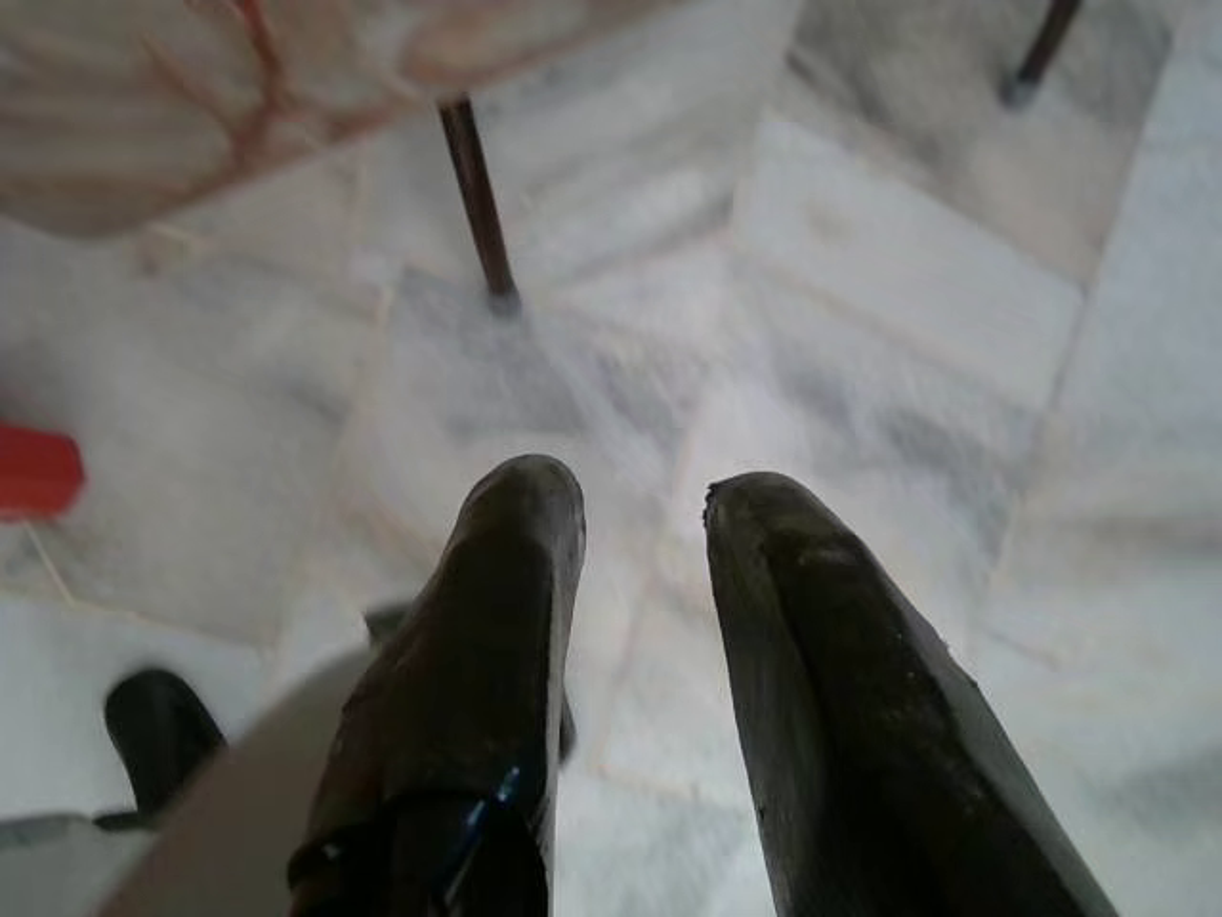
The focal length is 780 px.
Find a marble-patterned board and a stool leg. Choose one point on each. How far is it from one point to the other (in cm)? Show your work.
Marble-patterned board: at (898, 81), depth ≈ 65.7 cm
Stool leg: at (499, 272), depth ≈ 61.3 cm
Difference across the image ≈ 37.4 cm
Depth difference = 65.7 - 61.3 = 4.4 cm
Distance = √(difference across the image² + depth difference²) = √(37.4² + 4.4²) = 37.7 cm
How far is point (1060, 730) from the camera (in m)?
0.669
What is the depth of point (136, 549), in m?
0.632
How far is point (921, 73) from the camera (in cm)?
65.8
